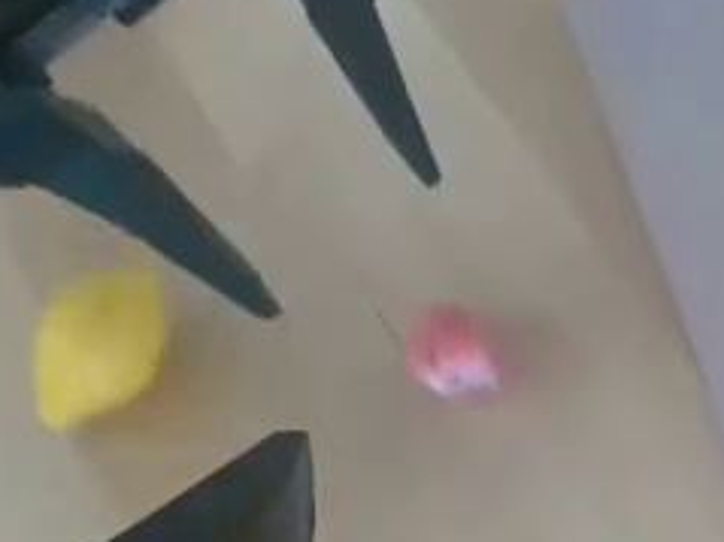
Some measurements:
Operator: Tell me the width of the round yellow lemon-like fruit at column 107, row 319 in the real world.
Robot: Around 43 millimeters.
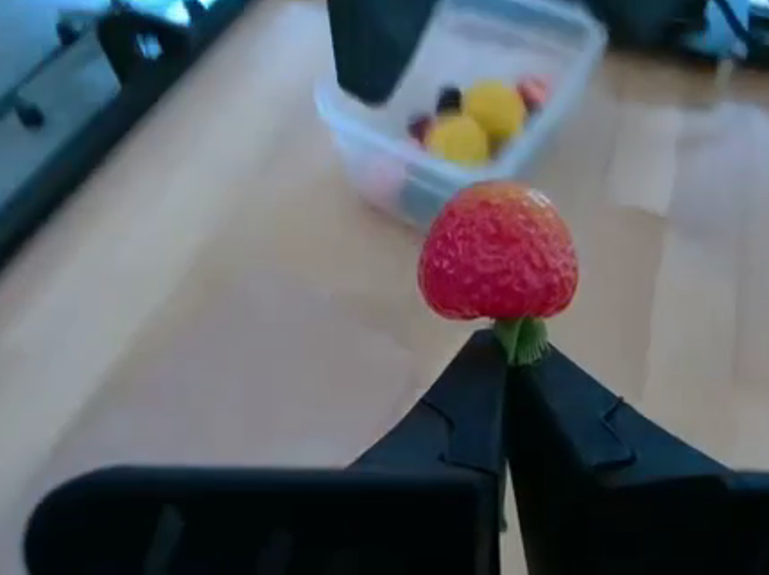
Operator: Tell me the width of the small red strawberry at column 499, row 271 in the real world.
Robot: Around 28 millimeters.
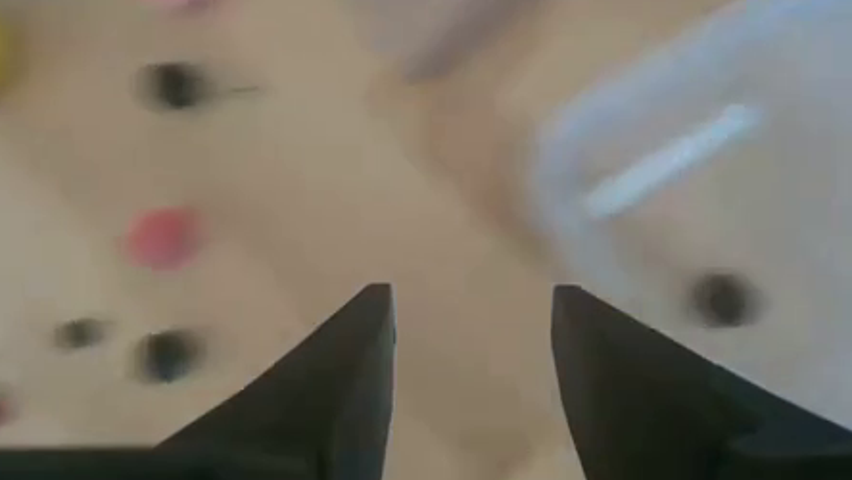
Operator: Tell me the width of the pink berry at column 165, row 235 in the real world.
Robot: Around 35 millimeters.
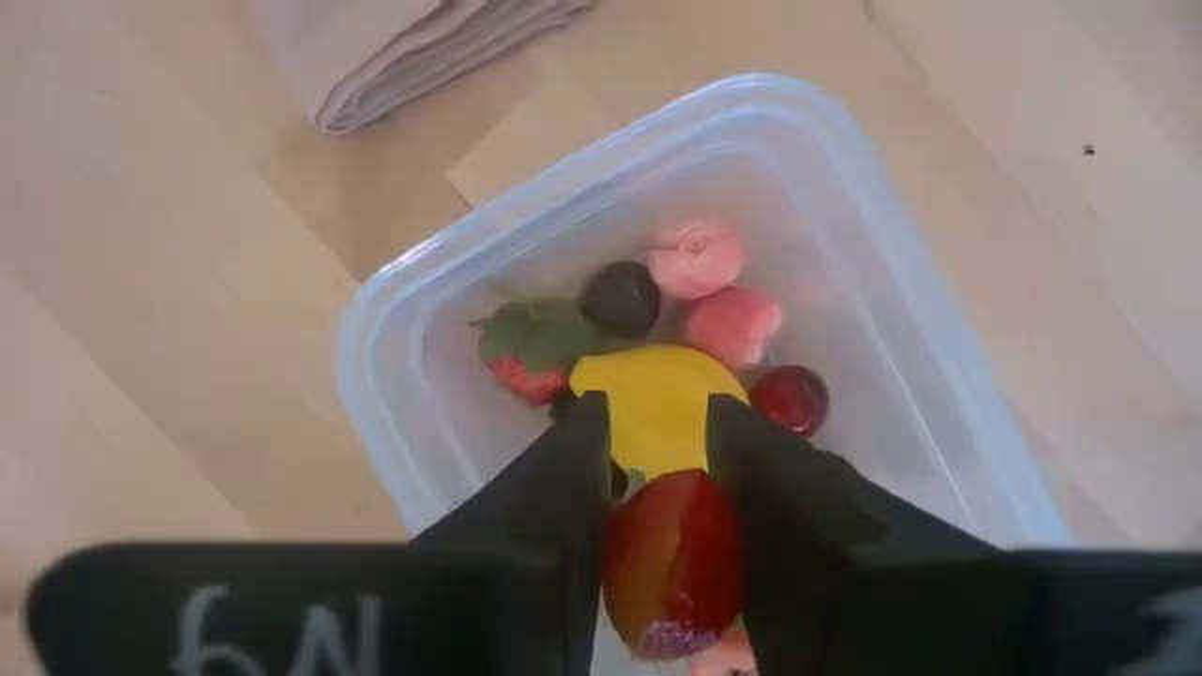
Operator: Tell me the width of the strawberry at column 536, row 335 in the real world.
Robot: Around 32 millimeters.
